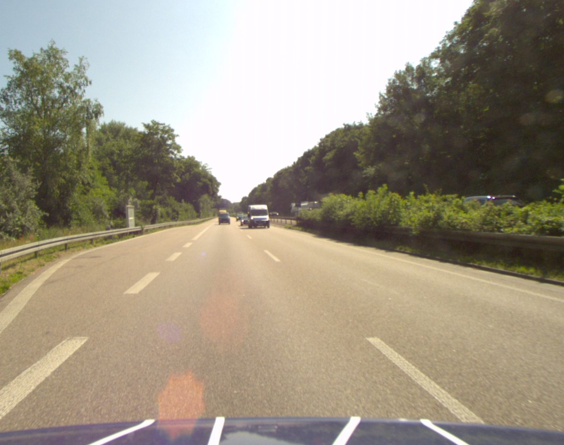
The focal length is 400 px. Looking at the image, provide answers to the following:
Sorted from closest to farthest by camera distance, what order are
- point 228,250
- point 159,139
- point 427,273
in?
1. point 427,273
2. point 228,250
3. point 159,139

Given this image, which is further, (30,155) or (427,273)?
(30,155)

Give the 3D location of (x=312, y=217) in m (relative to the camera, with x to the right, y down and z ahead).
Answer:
(2.04, -0.37, 31.64)

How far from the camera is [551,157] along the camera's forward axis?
1214 inches

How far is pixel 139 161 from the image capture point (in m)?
44.4

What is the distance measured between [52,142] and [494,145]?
41.2m

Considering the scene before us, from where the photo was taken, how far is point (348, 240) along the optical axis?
21356 mm

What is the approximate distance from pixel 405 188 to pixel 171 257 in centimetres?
4543

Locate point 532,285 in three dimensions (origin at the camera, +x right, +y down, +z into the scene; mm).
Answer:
(4985, 1272, 9119)

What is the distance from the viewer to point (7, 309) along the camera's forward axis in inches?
266

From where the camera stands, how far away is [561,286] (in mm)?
8510

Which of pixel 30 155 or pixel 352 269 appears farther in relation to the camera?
pixel 30 155

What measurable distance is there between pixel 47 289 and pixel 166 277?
300 centimetres

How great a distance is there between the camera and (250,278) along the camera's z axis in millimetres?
10358

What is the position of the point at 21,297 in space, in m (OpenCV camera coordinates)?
(-5.56, 1.61, 7.76)

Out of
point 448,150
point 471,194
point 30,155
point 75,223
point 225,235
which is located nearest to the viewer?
point 30,155

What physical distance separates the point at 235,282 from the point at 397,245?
9155 mm

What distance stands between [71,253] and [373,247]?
13.2 m

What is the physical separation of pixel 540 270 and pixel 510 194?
28625 mm

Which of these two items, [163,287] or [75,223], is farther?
[75,223]

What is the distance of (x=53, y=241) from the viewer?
678 inches

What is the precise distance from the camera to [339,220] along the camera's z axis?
23221 millimetres

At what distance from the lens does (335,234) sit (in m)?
24.9
